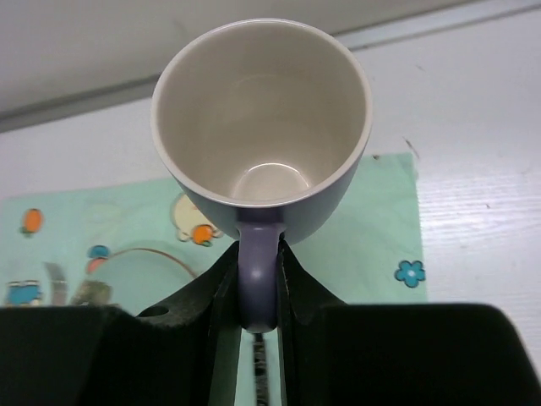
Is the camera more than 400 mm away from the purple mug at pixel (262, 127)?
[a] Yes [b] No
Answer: [b]
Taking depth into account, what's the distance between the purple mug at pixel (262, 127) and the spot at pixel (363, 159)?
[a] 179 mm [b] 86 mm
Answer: [a]
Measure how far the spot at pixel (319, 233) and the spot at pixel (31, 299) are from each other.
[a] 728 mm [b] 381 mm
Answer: [b]
